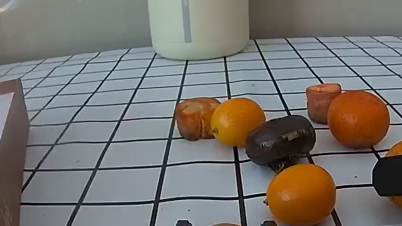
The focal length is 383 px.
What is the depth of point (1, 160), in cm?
17.6
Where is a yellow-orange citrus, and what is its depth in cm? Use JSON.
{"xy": [238, 122], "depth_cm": 24.7}
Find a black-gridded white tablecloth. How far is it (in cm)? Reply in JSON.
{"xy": [126, 165], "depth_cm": 24.7}
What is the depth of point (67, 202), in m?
0.211
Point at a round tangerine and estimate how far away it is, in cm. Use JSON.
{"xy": [359, 118], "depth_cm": 23.3}
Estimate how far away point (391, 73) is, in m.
0.394
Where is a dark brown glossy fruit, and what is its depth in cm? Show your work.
Position in the image: (281, 139)
Edges: (250, 159), (311, 124)
Span in pixels = sqrt((311 - 250)**2 + (159 - 124)**2) = 70 px
Physical span ~ 4.2 cm
Depth = focal length * physical span / span in pixels = 383 * 4.2 / 70 = 23.0 cm
